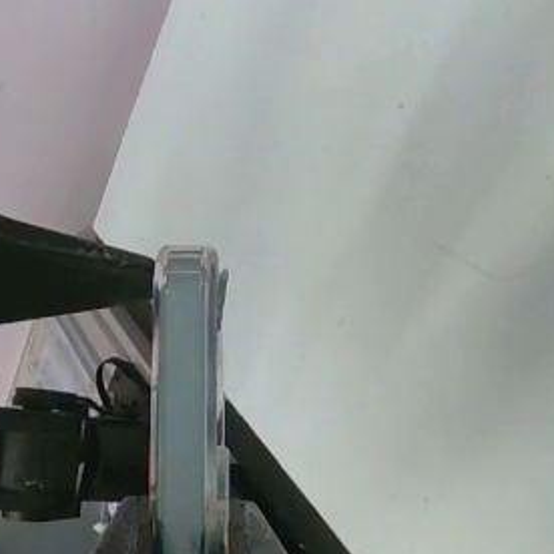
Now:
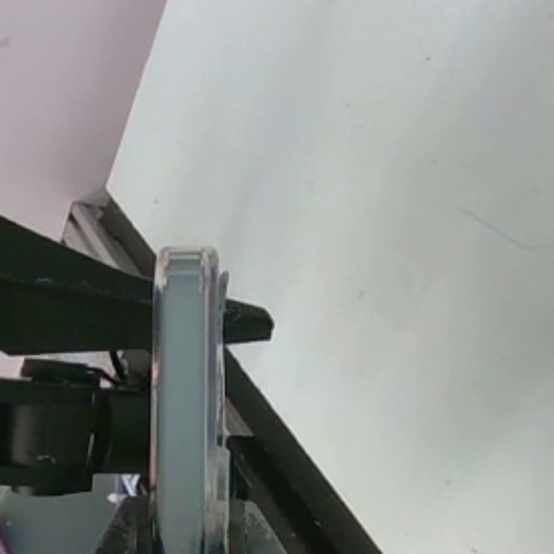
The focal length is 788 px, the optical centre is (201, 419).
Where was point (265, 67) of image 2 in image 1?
[248, 114]
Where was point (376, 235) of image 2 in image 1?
[354, 270]
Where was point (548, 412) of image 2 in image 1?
[519, 431]
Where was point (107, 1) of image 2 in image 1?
[95, 52]
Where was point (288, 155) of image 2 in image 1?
[270, 196]
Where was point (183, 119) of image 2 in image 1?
[169, 163]
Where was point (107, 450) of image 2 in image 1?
[95, 477]
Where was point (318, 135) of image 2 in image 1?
[298, 177]
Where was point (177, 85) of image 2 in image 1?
[163, 131]
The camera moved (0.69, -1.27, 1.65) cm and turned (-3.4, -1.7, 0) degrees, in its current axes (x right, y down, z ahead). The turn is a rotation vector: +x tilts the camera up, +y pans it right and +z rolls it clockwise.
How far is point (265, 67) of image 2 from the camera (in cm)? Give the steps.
Same point in image 1: (248, 114)
Lens distortion: small
Without the rotation = (248, 114) rotated by (3.4, 1.7, 0) degrees = (273, 58)
Shift in y = 58 − 67 = -9 px, too small to triangulate
Estimated depth ≈ 52.4 cm
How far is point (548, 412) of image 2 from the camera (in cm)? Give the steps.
Same point in image 1: (519, 431)
Lens distortion: small
Without the rotation = (519, 431) rotated by (3.4, 1.7, 0) degrees = (547, 384)
Shift in y = 384 − 412 = -28 px
Pixels from centre = 384 − 419 = -35 px
Depth = (focal length × move down − pixels from centre × move ahead) / shift = (788 × (-1.27) − (-35) × 1.65) / (-28) = (-1000.76 − (-57.75)) / (-28) = -943.01 / (-28) = 33.7 cm
